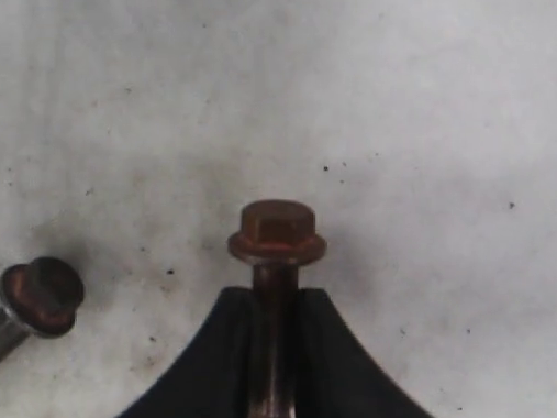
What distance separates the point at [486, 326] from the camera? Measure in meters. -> It's roughly 0.143 meters from the lens.
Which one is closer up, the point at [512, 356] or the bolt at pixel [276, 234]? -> The bolt at pixel [276, 234], by the look of it.
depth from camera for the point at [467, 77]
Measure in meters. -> The point at [467, 77] sits about 0.132 meters away.
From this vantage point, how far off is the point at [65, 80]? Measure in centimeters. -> It's 13.1 centimeters away.
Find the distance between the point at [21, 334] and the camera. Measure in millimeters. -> 133 millimeters.
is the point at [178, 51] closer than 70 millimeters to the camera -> No.
